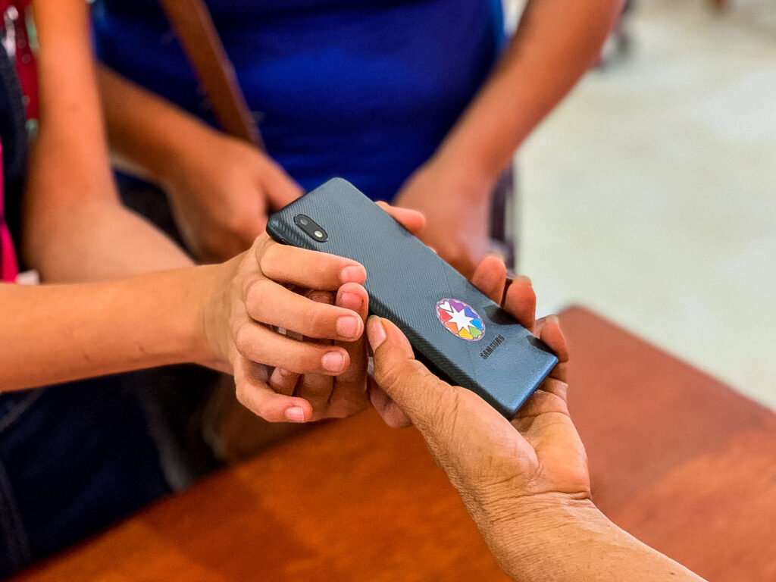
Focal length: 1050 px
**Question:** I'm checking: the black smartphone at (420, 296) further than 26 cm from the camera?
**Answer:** yes

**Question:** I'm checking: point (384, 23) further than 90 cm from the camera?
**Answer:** no

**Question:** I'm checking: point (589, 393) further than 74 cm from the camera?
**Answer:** no

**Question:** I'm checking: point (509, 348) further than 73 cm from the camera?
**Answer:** no

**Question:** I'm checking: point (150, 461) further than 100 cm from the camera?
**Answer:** no

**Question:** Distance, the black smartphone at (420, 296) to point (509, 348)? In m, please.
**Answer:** Roughly 0.045 m.

